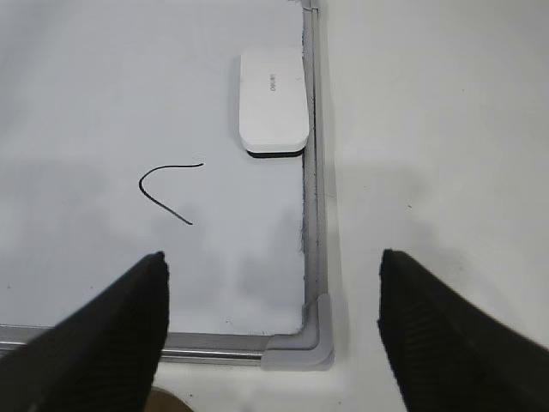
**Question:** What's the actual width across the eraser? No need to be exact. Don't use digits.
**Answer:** Six centimetres

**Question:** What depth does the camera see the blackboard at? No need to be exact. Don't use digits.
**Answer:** Forty-two centimetres

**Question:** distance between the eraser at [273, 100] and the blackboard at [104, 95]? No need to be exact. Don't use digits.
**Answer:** Seventeen centimetres

